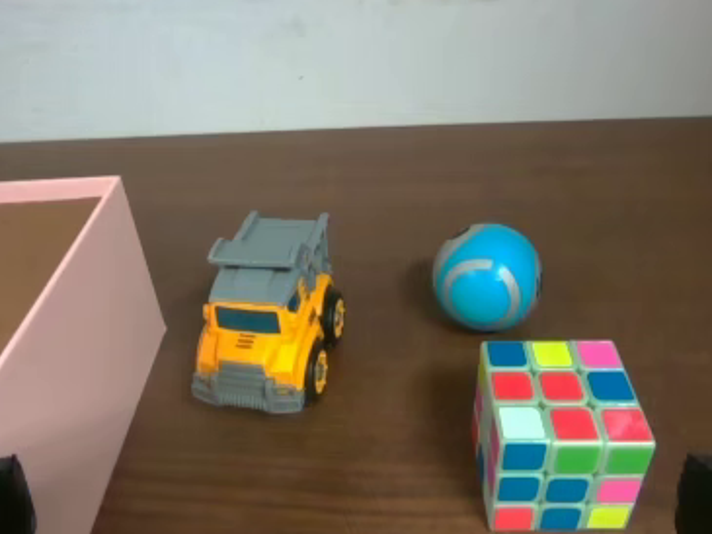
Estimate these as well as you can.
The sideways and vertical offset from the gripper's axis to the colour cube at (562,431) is 8cm right and 8cm down.
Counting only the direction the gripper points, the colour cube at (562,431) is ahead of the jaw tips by 12cm.
